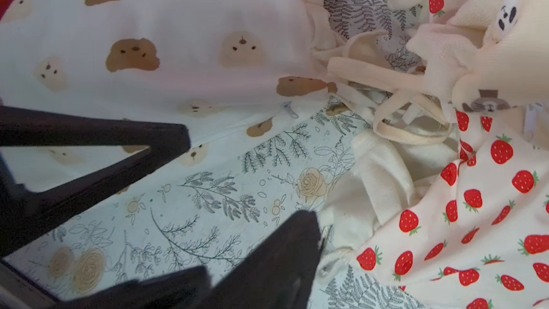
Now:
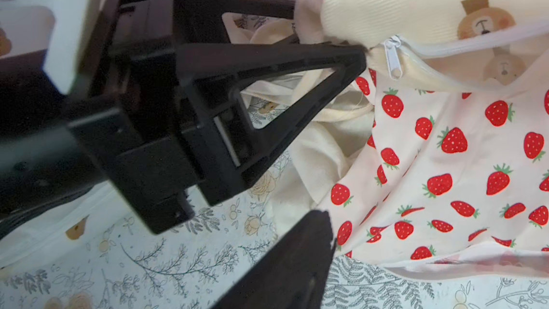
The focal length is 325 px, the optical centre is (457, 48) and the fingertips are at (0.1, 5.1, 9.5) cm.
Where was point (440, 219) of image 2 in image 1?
[513, 276]
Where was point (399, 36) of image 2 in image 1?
out of view
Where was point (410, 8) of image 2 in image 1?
out of view
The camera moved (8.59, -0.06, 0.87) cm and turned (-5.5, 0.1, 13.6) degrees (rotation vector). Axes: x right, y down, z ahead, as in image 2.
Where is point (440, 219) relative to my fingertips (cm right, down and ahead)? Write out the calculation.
In image 1: (513, 276)
Lens distortion: small
With the camera's turn undone = (513, 276) rotated by (5.5, -0.1, -13.6) degrees = (555, 215)
Disparity in x = 555 − 440 = 115 px
Pixels from centre = 555 − 457 = 98 px
Depth = (focal length × move right − pixels from centre × move ahead) / disparity = (325 × 8.59 − 98 × 0.87) / 115 = (2791.75 − 85.26) / 115 = 2706.49 / 115 = 23.5 cm
Right of the camera ≈ -1.2 cm
Down from the camera ≈ 11.6 cm
Offset = (right, down, depth) − fingertips = (-1.2, 11.6, 23.5) − (0.1, 5.1, 9.5) = (-1.3, 6.5, 14.0) cm
Between the fingers? no
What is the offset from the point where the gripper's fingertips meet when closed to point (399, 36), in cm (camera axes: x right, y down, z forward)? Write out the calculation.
In image 1: out of view, so can't triangulate
Depth ≈ 16.2 cm
Right of the camera = (x − centre x) × depth / focal length = (399 − 457) × 16.2 / 325 = -2.9 cm
Down from the camera = (y − centre y) × depth / focal length = (36 − 48) × 16.2 / 325 = -0.6 cm
Offset = (right, down, depth) − fingertips = (-2.9, -0.6, 16.2) − (0.1, 5.1, 9.5) = (-3.0, -5.7, 6.7) cm
Between the fingers? no
